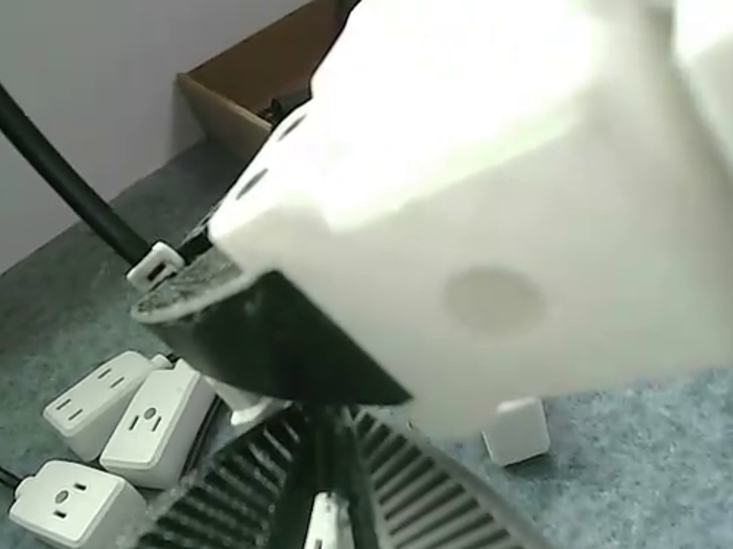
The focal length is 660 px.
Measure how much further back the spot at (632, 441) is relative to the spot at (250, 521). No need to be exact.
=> 133 millimeters
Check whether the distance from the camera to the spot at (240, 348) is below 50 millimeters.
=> no
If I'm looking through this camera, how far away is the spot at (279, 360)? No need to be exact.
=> 80 millimeters
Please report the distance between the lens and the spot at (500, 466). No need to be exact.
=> 231 millimeters
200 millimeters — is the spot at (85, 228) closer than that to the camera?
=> no
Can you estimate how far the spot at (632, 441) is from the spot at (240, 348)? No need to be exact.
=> 184 millimeters
